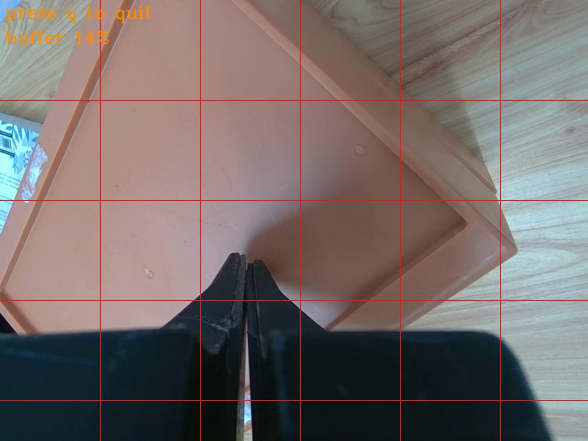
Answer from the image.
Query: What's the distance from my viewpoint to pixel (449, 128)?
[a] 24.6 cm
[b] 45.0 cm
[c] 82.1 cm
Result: a
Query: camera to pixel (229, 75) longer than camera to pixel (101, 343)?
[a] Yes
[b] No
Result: a
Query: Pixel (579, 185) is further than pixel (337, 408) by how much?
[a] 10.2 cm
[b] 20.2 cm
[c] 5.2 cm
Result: b
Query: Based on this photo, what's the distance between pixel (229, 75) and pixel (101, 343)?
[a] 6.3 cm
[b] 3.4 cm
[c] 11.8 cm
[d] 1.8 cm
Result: c
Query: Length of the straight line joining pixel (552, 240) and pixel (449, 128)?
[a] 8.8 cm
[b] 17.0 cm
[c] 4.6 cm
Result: a
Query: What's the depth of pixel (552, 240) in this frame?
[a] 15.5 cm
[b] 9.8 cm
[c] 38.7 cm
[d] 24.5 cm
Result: d
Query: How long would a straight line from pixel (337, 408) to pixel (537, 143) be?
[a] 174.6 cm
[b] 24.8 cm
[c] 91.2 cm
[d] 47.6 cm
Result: b
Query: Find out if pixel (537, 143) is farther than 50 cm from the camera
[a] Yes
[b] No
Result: b
